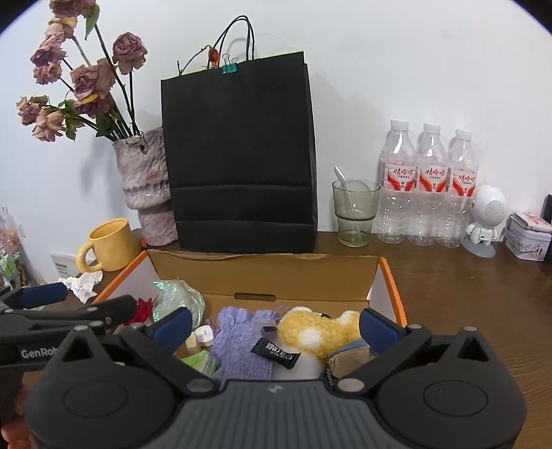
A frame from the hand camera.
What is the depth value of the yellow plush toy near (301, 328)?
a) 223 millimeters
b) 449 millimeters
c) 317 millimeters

a

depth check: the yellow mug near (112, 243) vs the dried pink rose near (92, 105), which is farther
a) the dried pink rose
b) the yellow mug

b

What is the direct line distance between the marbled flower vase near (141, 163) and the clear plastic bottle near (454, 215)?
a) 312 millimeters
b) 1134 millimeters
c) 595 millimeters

c

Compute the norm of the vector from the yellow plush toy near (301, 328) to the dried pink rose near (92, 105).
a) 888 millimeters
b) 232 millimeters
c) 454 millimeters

c

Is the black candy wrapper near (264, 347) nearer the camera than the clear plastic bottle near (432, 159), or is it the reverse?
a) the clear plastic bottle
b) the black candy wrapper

b

